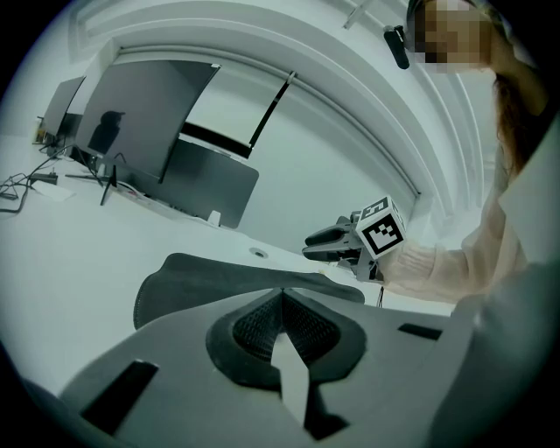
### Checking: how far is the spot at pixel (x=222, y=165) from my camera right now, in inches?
approximately 16.6 in

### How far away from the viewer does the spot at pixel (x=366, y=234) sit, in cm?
approximately 18.2 cm

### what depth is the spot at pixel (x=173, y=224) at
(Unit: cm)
approximately 32.4 cm

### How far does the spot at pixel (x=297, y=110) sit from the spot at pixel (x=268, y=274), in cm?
approximately 93.6 cm

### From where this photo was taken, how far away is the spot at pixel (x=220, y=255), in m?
approximately 0.304 m

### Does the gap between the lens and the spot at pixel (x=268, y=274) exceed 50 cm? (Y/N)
N

